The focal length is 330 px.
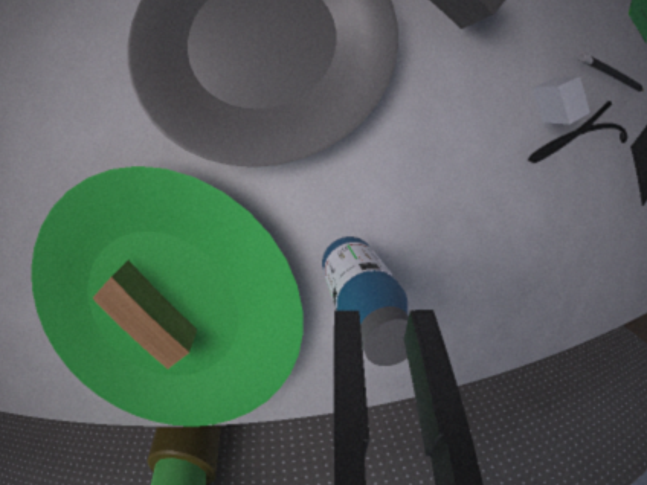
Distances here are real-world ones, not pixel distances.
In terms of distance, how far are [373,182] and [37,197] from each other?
28.9cm

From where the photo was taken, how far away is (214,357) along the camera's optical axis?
0.272 meters

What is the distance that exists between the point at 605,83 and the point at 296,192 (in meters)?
0.363

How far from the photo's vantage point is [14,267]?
8.57 inches

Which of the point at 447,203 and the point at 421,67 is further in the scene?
the point at 447,203

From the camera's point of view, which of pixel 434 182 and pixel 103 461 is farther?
pixel 103 461

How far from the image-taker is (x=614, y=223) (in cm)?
29.7

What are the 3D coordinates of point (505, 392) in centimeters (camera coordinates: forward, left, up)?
(42.9, -29.6, -24.0)

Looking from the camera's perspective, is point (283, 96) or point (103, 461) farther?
point (103, 461)

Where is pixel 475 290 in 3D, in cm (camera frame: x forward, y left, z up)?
(29.2, -14.9, -4.6)

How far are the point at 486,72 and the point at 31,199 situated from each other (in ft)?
1.329

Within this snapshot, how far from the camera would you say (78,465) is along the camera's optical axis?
31.1 centimetres

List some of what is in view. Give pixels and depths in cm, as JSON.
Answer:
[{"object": "plate", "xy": [263, 44], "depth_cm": 19.7}, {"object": "bottle", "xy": [368, 296], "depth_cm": 17.4}]

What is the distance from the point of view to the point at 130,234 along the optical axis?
226 mm

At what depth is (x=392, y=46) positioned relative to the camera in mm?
193

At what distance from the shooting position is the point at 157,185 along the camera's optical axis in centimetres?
20.3

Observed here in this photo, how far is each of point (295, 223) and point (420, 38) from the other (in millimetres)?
177

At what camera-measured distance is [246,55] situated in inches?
7.80
